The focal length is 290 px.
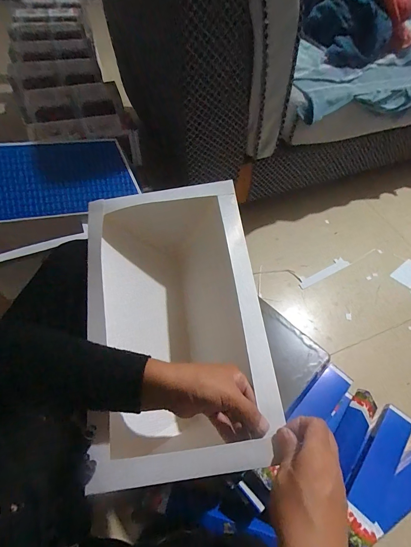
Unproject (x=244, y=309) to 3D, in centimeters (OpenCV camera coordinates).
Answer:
(5.3, 5.0, 40.2)

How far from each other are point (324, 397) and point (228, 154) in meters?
0.733

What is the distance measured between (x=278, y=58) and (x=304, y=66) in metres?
0.266

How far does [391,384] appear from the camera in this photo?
2.766 feet

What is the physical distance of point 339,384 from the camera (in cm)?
66.8

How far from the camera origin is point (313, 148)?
3.413 feet

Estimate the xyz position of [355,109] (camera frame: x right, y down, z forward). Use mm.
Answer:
(494, -541, 960)

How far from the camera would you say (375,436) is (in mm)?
681

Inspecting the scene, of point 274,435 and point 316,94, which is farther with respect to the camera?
point 316,94

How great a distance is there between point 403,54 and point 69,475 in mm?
1476

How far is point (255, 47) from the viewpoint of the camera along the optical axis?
681 mm

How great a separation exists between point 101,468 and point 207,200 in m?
0.389

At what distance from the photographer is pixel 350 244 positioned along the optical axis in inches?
44.44

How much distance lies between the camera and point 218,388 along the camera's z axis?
319 millimetres

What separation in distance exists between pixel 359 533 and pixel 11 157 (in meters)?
1.089

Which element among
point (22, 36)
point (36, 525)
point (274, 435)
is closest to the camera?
point (274, 435)

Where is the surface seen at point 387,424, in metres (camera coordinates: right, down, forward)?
(0.436, 0.360, 0.693)

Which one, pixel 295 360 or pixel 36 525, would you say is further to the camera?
pixel 295 360

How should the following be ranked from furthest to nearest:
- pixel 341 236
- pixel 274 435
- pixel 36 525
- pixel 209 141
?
pixel 341 236
pixel 209 141
pixel 36 525
pixel 274 435

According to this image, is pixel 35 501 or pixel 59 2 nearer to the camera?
pixel 35 501

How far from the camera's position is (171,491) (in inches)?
25.09

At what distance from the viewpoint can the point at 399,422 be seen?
2.290 ft

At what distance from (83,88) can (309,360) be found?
1114 millimetres
